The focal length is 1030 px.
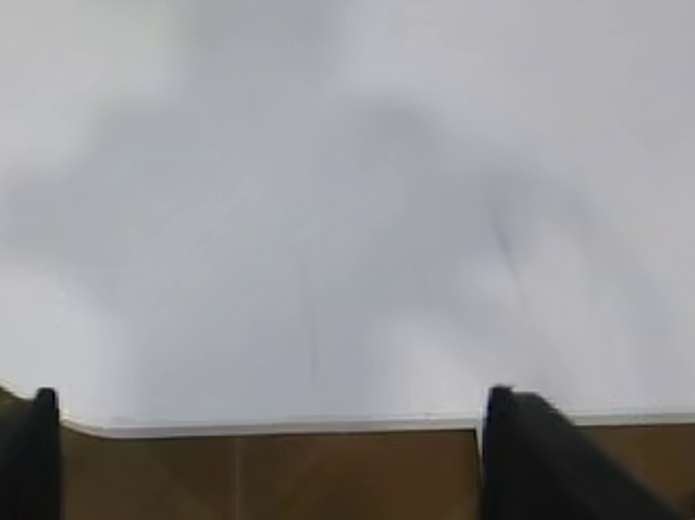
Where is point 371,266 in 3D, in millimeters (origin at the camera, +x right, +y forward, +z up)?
(8, 330, -2)

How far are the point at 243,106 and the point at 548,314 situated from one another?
12.1 centimetres

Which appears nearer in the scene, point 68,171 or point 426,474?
point 68,171

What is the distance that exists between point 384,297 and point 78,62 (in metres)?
0.133

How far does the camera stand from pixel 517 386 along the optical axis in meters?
0.321

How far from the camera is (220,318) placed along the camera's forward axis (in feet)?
1.054

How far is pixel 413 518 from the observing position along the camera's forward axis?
117.3cm

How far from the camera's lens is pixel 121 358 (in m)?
0.315

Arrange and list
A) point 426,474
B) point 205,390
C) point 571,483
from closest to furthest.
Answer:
1. point 571,483
2. point 205,390
3. point 426,474

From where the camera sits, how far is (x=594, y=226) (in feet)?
1.113

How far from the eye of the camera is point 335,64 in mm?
354

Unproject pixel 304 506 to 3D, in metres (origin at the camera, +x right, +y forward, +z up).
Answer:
(-0.049, 1.171, -0.278)

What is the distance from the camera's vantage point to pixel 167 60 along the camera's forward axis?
351 mm

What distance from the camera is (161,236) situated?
330 mm

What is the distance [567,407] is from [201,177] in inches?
5.36

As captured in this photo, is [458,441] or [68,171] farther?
[458,441]

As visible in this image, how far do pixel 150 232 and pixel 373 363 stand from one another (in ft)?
0.272

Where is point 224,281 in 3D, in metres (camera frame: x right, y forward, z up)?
(-0.039, 0.326, -0.007)

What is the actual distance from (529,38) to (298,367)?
0.141 meters

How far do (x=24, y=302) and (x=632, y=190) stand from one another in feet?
0.653

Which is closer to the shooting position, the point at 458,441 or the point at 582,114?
the point at 582,114

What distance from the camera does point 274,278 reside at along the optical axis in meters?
0.327

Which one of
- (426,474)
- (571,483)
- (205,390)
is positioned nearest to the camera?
(571,483)
